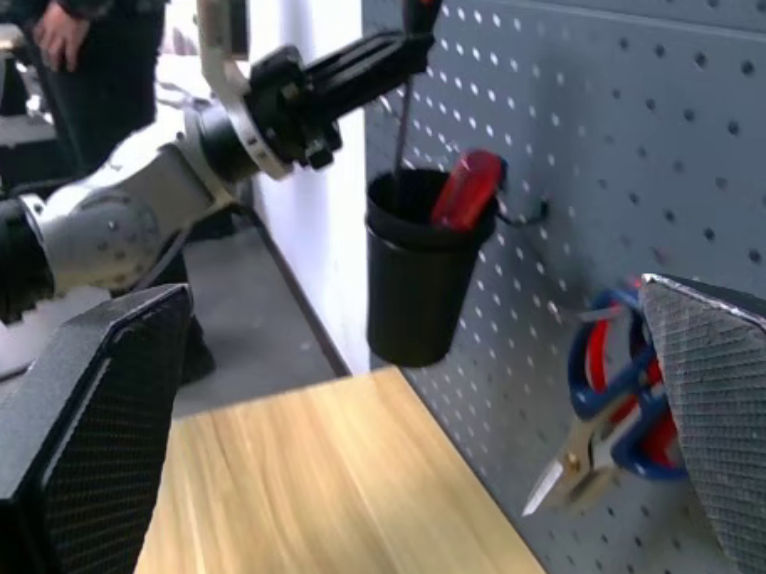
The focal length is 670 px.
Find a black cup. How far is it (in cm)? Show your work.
Location: (397, 328)
Edge pixels: (368, 268), (472, 268)
Size in the image = 472 - 368 = 104 px
Actual size: about 6.3 cm
Distance = focal length * actual size / size in the image = 670 * 6.3 / 104 = 40.6 cm
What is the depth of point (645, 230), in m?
0.333
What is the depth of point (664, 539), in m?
0.377
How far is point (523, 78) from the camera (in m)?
0.403
